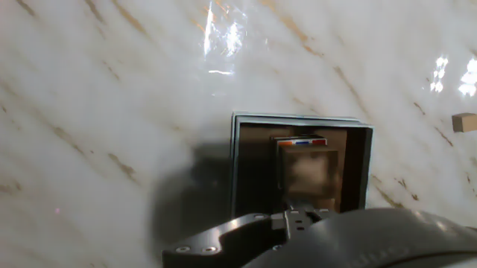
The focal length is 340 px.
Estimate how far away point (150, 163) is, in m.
0.397
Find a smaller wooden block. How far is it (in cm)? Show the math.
Pixel: (464, 120)
Edges: (464, 113), (464, 132)
Apparent span = 132 − 113 = 19 px
True span ≈ 2.3 cm
Distance = focal length × true span / apparent span = 340 × 2.3 / 19 = 41.2 cm
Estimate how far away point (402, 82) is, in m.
0.419
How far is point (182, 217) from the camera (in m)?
0.413
